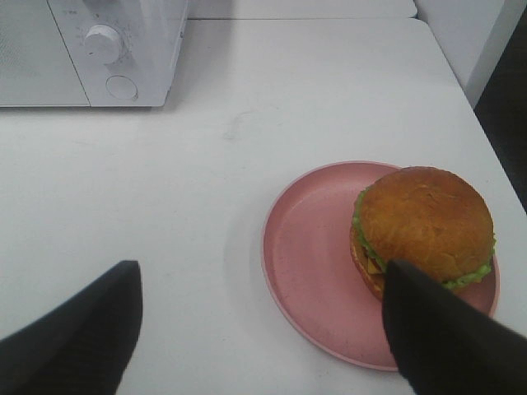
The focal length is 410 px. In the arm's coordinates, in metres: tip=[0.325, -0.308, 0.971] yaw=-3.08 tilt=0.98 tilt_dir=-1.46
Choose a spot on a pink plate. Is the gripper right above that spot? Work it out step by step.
Pink plate: pixel (309, 262)
Where the gripper would land: below the image
Offset right in the image ~ 0.032 m
Offset up in the image ~ 0.113 m
Image right, in the arm's axes = (cos(yaw), sin(yaw)) = (cos(-3.08), sin(-3.08)) = (-0.998, -0.062)
Image up, in the arm's axes = (-sin(yaw), cos(yaw)) = (0.062, -0.998)
Move = offset right * image right + offset up * image up = 0.032 * (-0.998, -0.062) + 0.113 * (0.062, -0.998) = (-0.025, -0.115) m
Goal = tip + move = (0.325, -0.308) + (-0.025, -0.115) = (0.300, -0.423) m
Distance to move = sqrt((-0.025)**2 + (-0.115)**2) = 0.118 m
Lined up (within 0.02 m)? 0.118 >= 0.02, so no
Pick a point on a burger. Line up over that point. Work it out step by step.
Burger: pixel (425, 226)
Where the gripper would land: below the image
Offset right in the image ~ 0.110 m
Offset up in the image ~ 0.100 m
Image right, in the arm's axes = (cos(yaw), sin(yaw)) = (cos(-3.08), sin(-3.08)) = (-0.998, -0.062)
Image up, in the arm's axes = (-sin(yaw), cos(yaw)) = (0.062, -0.998)
Move = offset right * image right + offset up * image up = 0.110 * (-0.998, -0.062) + 0.100 * (0.062, -0.998) = (-0.104, -0.107) m
Goal = tip + move = (0.325, -0.308) + (-0.104, -0.107) = (0.221, -0.415) m
Distance to move = sqrt((-0.104)**2 + (-0.107)**2) = 0.149 m
Lined up already (within 0.02 m)? 0.149 >= 0.02, so no
